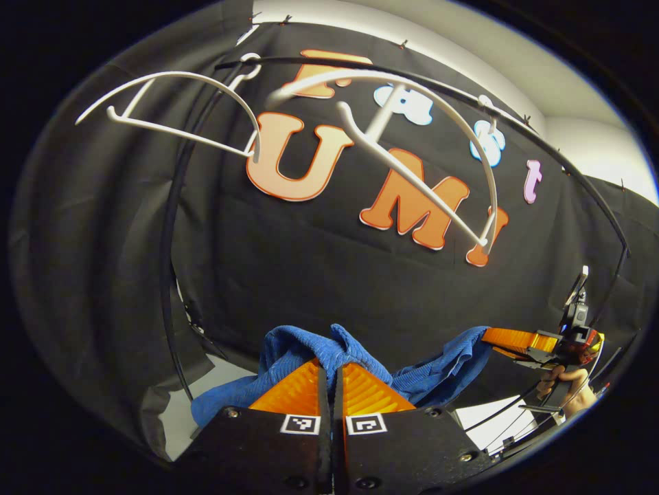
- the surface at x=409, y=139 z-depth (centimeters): 61
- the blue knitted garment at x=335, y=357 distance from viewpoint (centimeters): 13
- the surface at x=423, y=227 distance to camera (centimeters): 70
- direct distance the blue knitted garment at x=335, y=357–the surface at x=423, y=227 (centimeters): 67
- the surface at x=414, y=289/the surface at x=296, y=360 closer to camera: surface at x=296, y=360
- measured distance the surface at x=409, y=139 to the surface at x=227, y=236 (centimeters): 72
